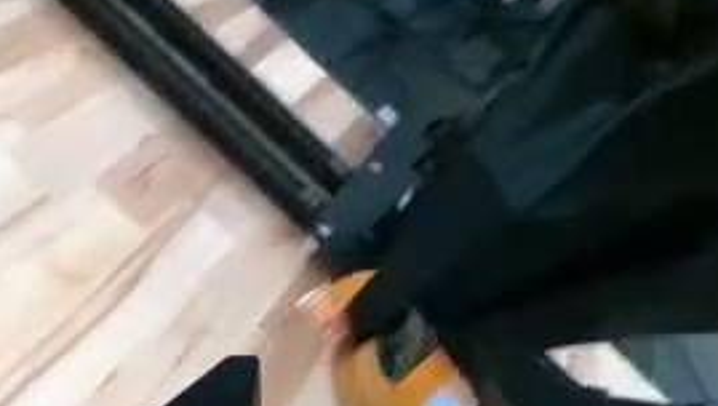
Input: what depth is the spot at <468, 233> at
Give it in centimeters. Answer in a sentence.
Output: The spot at <468, 233> appears at a camera distance of 13.9 cm.
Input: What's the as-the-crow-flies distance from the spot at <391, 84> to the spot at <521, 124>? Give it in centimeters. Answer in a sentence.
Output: The 3D distance between the spot at <391, 84> and the spot at <521, 124> comes to 225.9 cm.
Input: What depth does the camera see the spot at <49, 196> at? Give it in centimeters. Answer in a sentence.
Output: The camera sees the spot at <49, 196> at a depth of 48.2 cm.
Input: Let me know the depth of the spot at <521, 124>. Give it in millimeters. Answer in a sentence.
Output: Relative to the camera, the spot at <521, 124> sits at a depth of 149 mm.
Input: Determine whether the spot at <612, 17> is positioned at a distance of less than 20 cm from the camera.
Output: Yep
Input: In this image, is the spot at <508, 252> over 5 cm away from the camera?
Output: Yep
